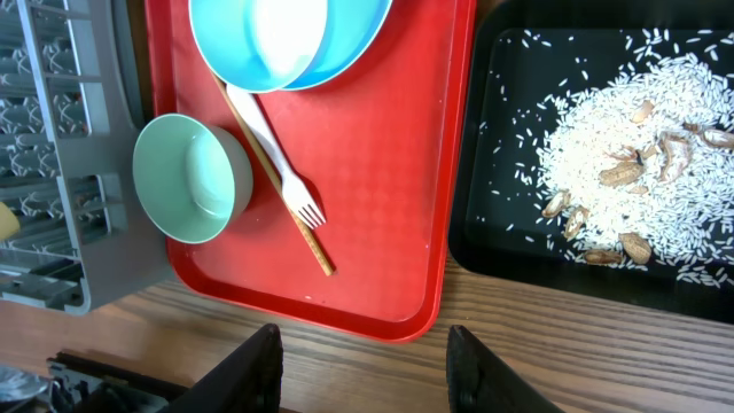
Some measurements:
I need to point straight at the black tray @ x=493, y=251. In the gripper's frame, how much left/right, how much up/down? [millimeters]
right by 105, then down by 89
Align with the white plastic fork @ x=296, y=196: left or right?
left
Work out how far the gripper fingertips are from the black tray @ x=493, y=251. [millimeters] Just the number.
234
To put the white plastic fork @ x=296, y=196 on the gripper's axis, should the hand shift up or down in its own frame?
down
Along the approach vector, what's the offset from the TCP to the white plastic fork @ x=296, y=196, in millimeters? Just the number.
245
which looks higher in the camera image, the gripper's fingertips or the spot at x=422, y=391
the gripper's fingertips
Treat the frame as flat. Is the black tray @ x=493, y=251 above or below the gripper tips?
above
